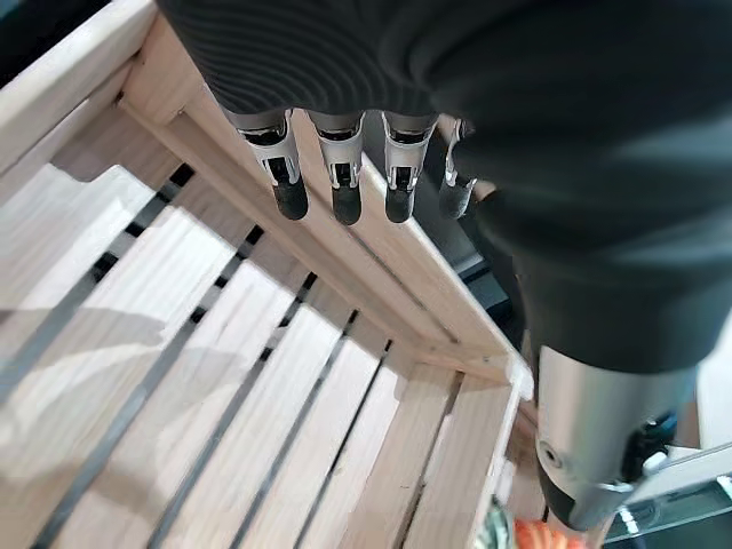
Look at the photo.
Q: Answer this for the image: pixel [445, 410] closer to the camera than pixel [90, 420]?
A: Nope
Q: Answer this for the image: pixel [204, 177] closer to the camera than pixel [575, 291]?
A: Nope
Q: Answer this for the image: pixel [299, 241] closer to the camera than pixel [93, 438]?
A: Nope
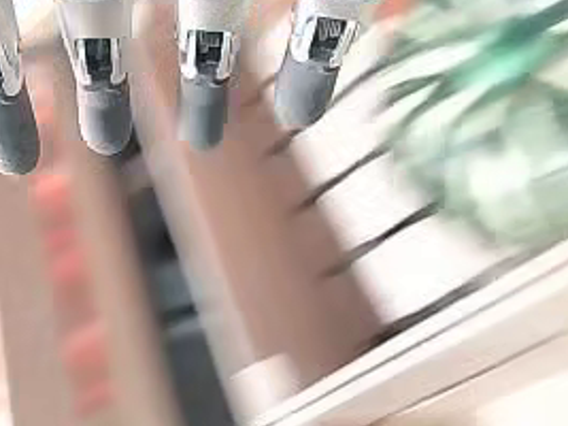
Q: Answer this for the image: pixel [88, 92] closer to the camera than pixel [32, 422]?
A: Yep
